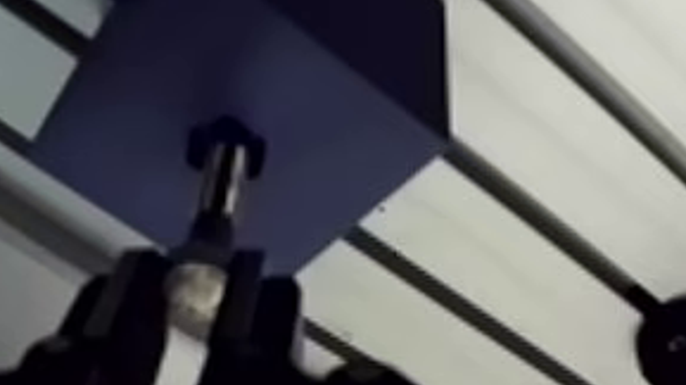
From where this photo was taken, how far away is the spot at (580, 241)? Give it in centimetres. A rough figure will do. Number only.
33
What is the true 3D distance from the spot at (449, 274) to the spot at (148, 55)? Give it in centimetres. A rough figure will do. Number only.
17
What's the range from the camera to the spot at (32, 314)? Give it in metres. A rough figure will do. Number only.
0.34
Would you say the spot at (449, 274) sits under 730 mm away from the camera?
Yep.
